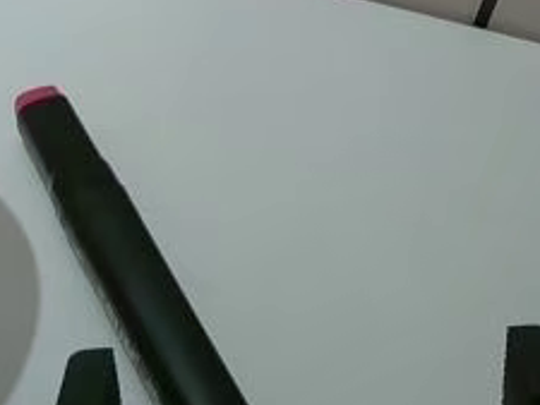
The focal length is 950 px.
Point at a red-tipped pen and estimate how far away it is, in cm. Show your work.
Position in the image: (157, 315)
Edges: (132, 351), (195, 315)
Span in pixels = √((195 - 132)² + (351 - 315)²) = 73 px
Real span ≈ 1.5 cm
Depth = focal length · real span / span in pixels = 950 · 1.5 / 73 = 19.5 cm
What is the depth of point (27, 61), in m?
0.264
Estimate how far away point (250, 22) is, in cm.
29.0
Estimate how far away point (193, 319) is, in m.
0.203
